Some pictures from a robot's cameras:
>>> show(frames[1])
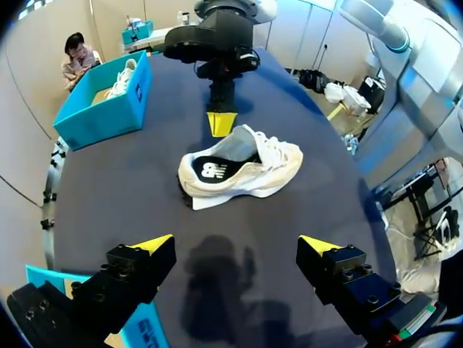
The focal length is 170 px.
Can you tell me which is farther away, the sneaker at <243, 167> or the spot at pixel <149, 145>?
spot at pixel <149, 145>
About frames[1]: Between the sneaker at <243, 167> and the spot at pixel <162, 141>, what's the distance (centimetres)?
27.3
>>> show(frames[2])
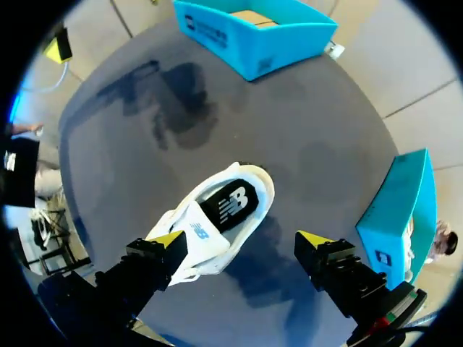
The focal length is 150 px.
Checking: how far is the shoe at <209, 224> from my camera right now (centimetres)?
15.8
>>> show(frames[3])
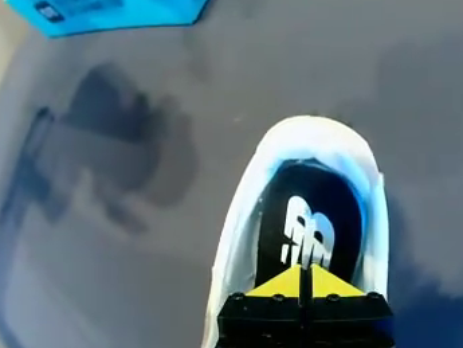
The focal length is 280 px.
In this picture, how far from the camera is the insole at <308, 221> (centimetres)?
13.4
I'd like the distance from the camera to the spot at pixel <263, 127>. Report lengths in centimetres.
23.9
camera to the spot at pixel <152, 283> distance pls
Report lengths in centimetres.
25.3
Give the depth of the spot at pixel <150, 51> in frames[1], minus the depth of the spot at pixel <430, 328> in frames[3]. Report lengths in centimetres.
121.1
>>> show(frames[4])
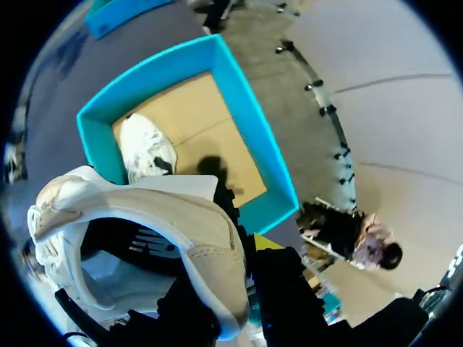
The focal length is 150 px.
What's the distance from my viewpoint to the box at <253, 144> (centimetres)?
32.4
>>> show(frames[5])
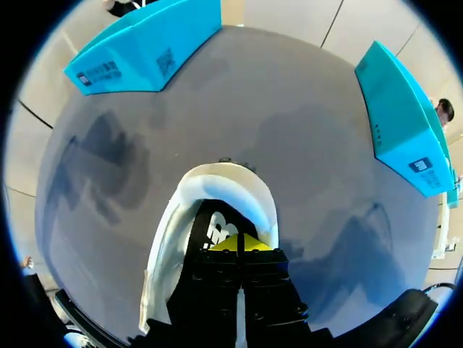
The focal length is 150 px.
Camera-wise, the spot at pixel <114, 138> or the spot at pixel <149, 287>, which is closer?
spot at pixel <149, 287>
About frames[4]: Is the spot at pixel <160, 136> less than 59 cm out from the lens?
Yes
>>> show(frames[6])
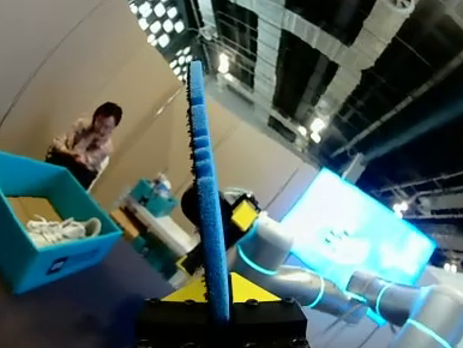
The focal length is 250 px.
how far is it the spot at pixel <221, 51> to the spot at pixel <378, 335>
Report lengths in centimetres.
720.9
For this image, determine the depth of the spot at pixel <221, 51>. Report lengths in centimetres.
666.5
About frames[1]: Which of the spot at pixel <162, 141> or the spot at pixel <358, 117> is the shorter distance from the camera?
spot at pixel <162, 141>
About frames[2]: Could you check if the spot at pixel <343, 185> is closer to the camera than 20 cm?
No
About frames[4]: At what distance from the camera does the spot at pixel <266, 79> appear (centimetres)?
110.6
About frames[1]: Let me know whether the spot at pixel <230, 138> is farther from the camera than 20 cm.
Yes
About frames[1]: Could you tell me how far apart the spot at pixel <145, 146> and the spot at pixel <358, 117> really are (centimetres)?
257.4
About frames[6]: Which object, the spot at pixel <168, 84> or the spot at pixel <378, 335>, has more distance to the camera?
spot at pixel <168, 84>
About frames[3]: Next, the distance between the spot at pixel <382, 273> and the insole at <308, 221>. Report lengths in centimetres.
4.5
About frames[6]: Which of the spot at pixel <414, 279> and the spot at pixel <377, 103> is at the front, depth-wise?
spot at pixel <414, 279>
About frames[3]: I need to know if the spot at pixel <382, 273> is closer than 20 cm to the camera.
Yes
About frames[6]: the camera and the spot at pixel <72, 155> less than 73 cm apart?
No
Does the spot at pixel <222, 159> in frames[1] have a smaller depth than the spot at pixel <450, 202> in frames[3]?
No
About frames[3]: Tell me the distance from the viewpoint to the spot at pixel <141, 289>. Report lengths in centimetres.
25.6
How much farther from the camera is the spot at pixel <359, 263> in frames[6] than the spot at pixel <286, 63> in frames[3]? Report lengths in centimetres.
118.9
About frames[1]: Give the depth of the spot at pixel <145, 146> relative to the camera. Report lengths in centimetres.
43.4
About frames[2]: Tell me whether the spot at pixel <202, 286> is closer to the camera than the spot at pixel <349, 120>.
Yes
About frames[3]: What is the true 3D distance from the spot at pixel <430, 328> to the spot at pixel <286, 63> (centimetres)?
26.7
